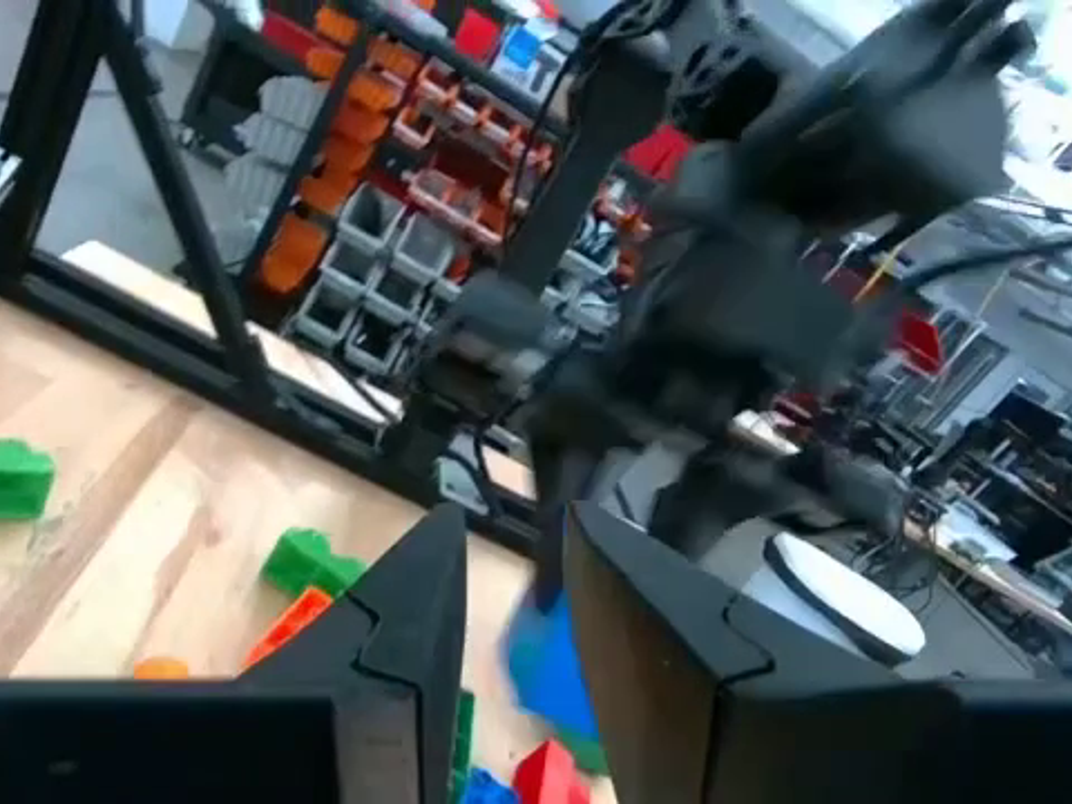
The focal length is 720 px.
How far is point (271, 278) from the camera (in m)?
2.654
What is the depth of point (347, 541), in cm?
53.4
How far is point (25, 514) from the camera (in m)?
0.390
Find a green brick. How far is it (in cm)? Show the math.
Location: (300, 566)
Endpoints: (294, 596), (329, 544)
Size in pixels = √((329 − 294)² + (596 − 544)²) = 63 px
Physical size ≈ 3.8 cm
Distance from the camera = focal length × physical size / size in pixels = 720 × 3.8 / 63 = 43.4 cm
